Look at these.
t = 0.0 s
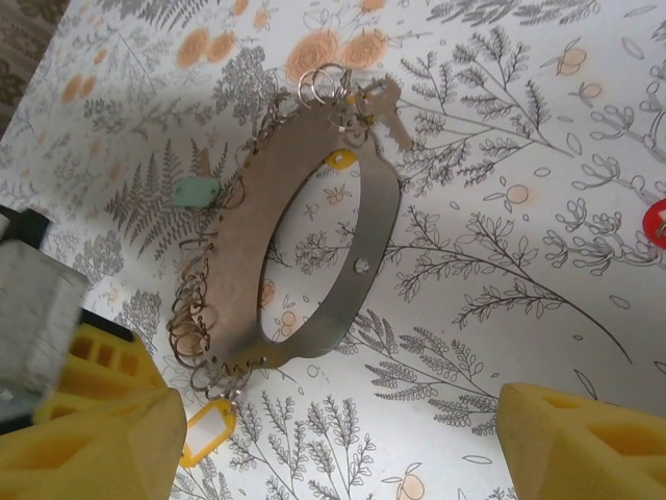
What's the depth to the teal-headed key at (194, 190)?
11.5 in
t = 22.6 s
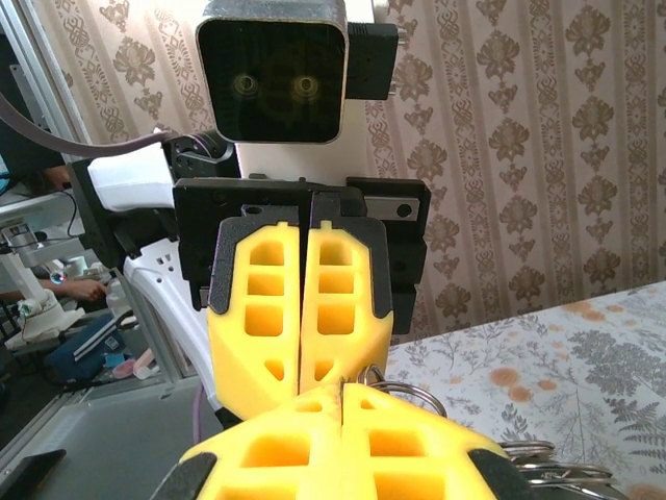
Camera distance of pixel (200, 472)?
2.3 in
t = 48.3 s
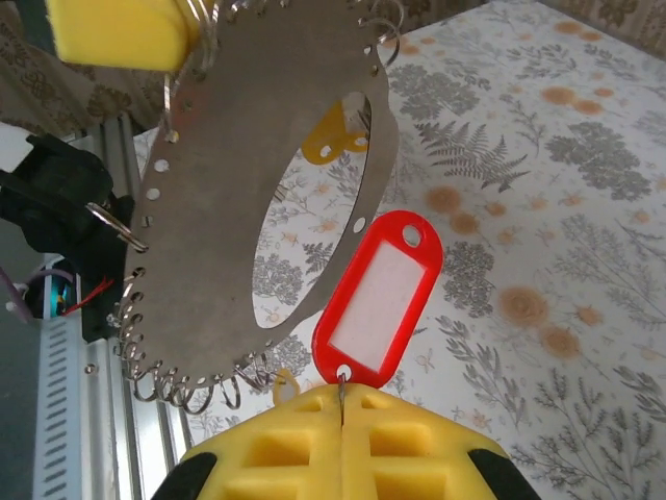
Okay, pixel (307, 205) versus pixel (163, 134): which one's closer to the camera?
pixel (163, 134)
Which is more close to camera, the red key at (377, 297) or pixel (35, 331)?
the red key at (377, 297)
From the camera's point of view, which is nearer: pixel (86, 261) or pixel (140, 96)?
pixel (86, 261)
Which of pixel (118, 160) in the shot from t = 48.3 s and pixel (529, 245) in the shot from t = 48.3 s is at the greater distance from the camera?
pixel (118, 160) in the shot from t = 48.3 s
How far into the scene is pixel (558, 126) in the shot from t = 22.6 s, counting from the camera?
26.8 in
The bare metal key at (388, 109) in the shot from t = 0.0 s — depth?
9.0 in
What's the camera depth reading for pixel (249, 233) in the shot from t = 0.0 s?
10.0 in
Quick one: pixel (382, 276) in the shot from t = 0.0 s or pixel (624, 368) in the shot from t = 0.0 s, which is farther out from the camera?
pixel (382, 276) in the shot from t = 0.0 s
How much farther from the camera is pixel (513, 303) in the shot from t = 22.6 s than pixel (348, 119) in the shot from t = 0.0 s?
21.2 in
